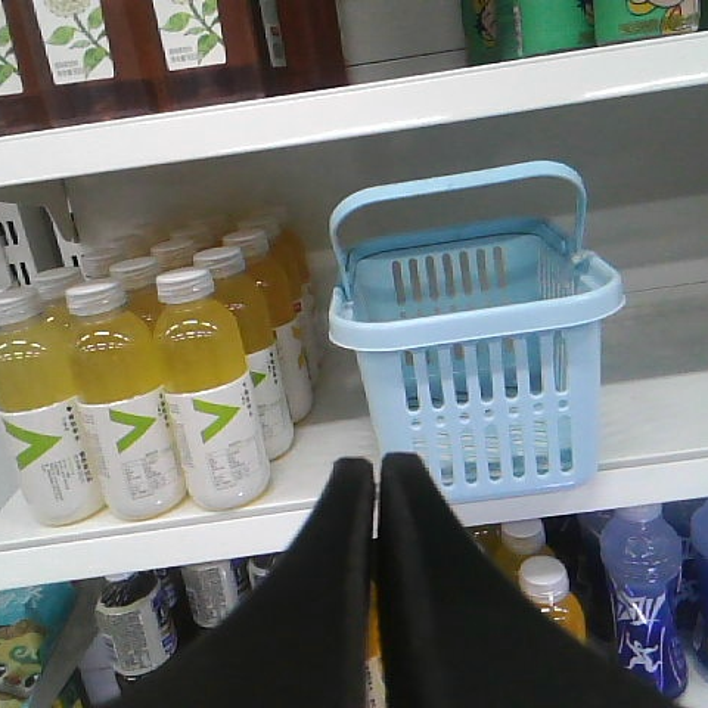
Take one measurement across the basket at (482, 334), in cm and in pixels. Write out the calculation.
Physical size: about 16.1 cm
Endpoints: (356, 355), (608, 315)
Size in pixels = sqrt((608 - 356)^2 + (355 - 315)^2) = 255 px
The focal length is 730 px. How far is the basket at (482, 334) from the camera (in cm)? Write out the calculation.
Depth = focal length * physical size / size in pixels = 730 * 16.1 / 255 = 46.1 cm
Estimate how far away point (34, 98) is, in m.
0.50
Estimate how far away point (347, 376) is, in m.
0.78
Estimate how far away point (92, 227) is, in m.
0.84
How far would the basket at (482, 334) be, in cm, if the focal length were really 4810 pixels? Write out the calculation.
Depth = focal length * physical size / size in pixels = 4810 * 16.1 / 255 = 303.7 cm
